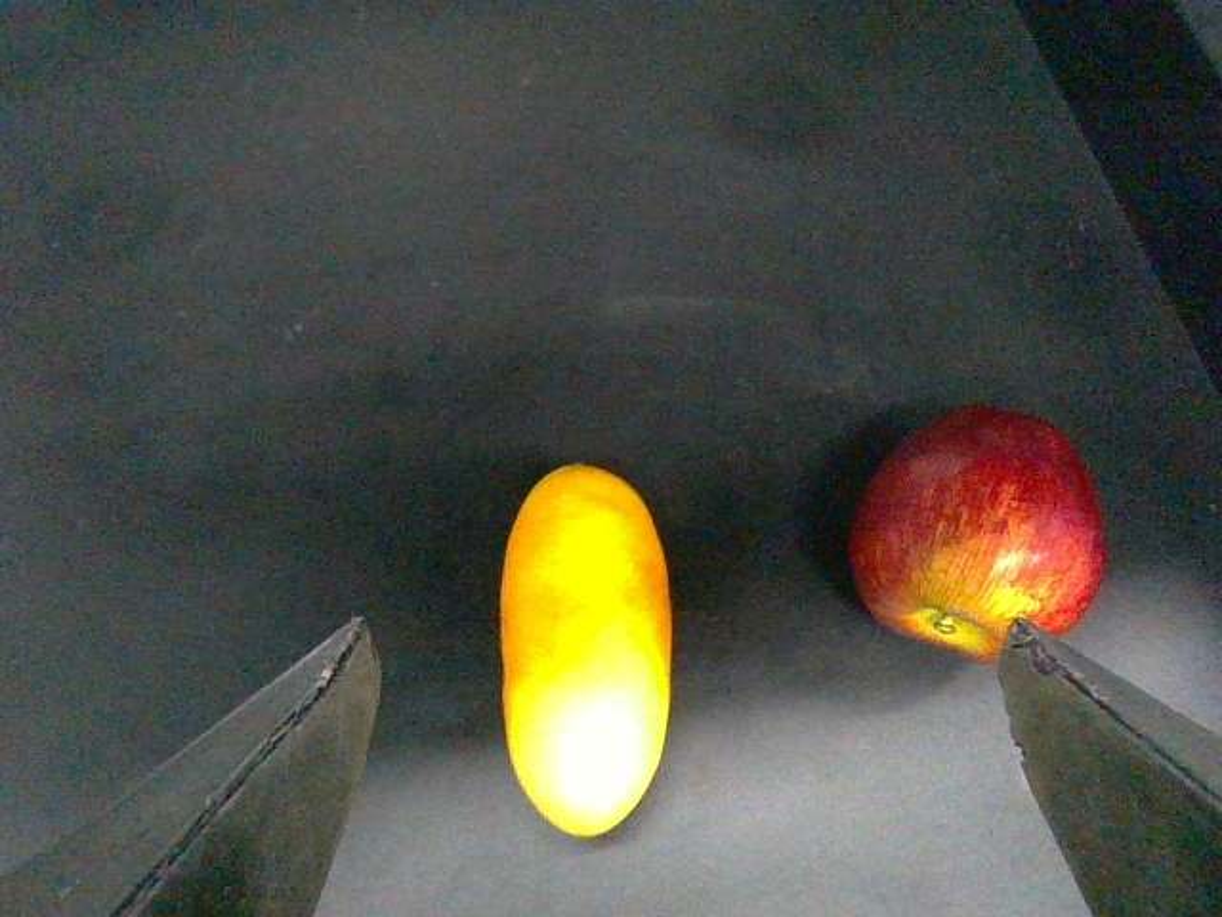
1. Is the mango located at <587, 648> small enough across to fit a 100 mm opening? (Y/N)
Y
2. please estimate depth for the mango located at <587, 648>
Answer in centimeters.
It's about 22.0 cm away.
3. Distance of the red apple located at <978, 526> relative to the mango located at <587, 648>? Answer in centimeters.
Around 12.0 cm, point to point.
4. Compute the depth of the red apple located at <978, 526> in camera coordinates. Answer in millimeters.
It's 223 mm away.
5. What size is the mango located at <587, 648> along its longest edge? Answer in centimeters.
It comes to about 11.5 cm.
